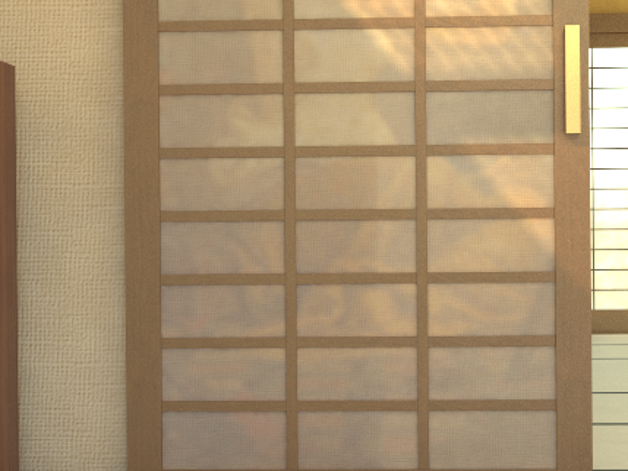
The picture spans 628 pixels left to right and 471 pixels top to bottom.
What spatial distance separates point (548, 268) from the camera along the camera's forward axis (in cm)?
361

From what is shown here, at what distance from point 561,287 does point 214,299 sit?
984 millimetres

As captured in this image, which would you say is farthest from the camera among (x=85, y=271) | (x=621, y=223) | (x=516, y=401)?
(x=621, y=223)

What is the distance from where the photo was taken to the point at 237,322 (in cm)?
372

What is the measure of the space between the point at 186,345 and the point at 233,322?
0.15 m

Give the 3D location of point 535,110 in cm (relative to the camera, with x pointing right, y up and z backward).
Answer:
(62, 35, -362)

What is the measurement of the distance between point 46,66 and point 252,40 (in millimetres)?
639

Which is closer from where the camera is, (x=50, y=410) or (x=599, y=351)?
(x=50, y=410)

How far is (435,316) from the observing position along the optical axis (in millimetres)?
3649

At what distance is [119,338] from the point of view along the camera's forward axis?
12.7ft

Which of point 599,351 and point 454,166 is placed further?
point 599,351

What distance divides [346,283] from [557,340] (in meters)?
0.61

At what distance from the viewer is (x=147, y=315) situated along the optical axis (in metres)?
3.74

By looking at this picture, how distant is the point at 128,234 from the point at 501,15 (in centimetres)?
123

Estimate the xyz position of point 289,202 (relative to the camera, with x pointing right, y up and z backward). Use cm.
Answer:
(-7, 9, -370)

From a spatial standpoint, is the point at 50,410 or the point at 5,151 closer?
the point at 5,151

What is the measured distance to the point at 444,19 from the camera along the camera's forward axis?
365 centimetres

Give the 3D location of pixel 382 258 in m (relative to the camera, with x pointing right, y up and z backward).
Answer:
(0.20, -0.06, -3.67)

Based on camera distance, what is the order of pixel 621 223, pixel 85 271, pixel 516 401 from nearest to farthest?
pixel 516 401 → pixel 85 271 → pixel 621 223

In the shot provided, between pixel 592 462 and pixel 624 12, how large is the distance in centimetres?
650

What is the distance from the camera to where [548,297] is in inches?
142

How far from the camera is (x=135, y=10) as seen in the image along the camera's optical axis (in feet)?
12.3

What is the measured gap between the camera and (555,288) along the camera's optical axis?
3.60 m
